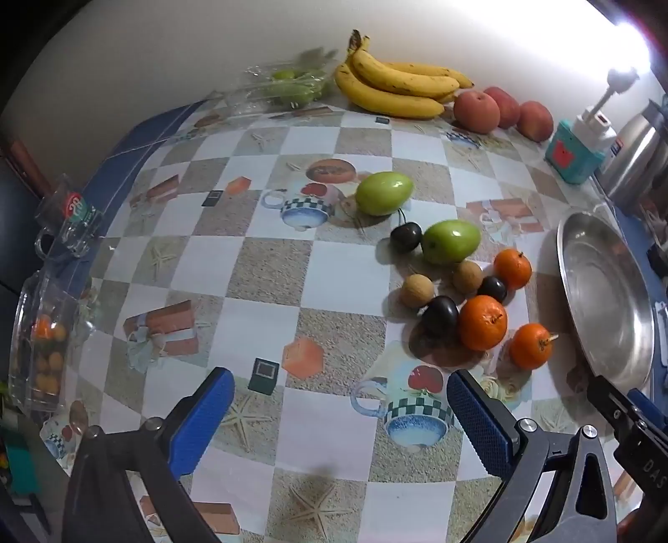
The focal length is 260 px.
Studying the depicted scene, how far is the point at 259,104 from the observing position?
1.086ft

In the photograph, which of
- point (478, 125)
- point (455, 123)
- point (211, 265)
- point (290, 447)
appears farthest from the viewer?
point (455, 123)

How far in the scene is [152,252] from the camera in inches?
8.94

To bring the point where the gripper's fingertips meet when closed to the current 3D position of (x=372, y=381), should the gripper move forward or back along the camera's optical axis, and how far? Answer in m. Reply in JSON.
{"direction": "forward", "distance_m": 0.041}

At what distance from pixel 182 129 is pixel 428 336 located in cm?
51.3

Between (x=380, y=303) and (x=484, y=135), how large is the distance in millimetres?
328

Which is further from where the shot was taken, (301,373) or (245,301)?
(245,301)

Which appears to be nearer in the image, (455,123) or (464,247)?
(464,247)

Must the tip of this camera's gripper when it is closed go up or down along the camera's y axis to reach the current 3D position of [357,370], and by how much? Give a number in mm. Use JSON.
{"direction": "down", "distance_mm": 19}

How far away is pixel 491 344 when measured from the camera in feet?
0.509

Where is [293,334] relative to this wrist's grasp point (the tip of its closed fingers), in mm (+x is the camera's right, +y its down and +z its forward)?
(-33, -5, 58)

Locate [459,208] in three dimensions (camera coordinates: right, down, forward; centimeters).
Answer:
(12.2, -8.7, 22.9)

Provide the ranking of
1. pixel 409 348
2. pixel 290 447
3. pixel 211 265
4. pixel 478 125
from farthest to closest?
1. pixel 478 125
2. pixel 211 265
3. pixel 409 348
4. pixel 290 447

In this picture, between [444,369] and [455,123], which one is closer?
[444,369]

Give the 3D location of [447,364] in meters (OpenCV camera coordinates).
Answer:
(0.081, 0.052, 0.174)

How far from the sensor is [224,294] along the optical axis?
203 mm

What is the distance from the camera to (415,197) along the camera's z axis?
23.6 centimetres

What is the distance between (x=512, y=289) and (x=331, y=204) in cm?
18.3

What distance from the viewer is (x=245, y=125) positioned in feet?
1.002

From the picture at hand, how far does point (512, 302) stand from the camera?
0.625 feet

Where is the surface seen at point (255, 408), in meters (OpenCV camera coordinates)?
(-0.060, 0.083, 0.166)

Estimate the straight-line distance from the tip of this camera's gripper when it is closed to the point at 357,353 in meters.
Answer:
0.053

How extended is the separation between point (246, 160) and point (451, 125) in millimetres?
296

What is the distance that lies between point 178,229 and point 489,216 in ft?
1.091

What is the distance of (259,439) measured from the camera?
0.157 meters

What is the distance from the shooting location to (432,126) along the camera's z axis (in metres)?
0.289

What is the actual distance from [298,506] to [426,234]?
22.7 cm
